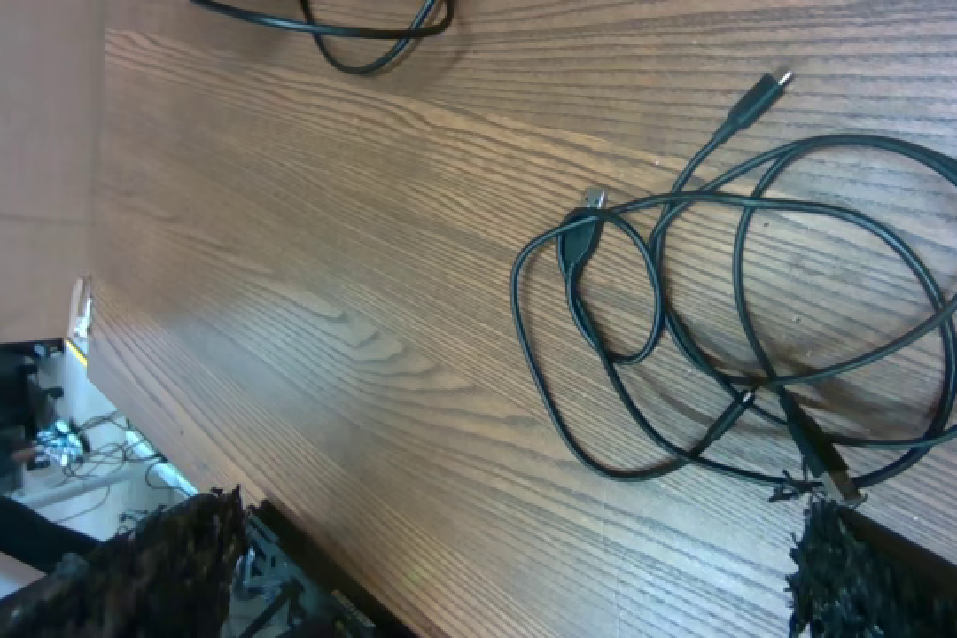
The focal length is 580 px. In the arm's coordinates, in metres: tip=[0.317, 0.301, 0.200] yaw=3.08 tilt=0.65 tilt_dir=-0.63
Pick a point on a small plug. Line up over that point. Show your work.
Small plug: at (823, 459)
Where the gripper would land: (764, 357)
Gap right in the image ≈ 0.029 m
Gap up in the image ≈ -0.035 m
Image right, in the arm's axes = (cos(yaw), sin(yaw)) = (cos(3.08), sin(3.08)) = (-0.998, 0.062)
Image up, in the arm's axes = (-sin(yaw), cos(yaw)) = (-0.062, -0.998)
Move = gap right × image right + gap up × image up = 0.029 × (-0.998, 0.062) + (-0.035) × (-0.062, -0.998) = (-0.027, 0.037) m
Target = tip + move = (0.317, 0.301) + (-0.027, 0.037) = (0.290, 0.338) m
Distance to move = √((-0.027)² + 0.037²) = 0.046 m
Lined up already (within 0.02 m)? 0.046 ≥ 0.02, so no
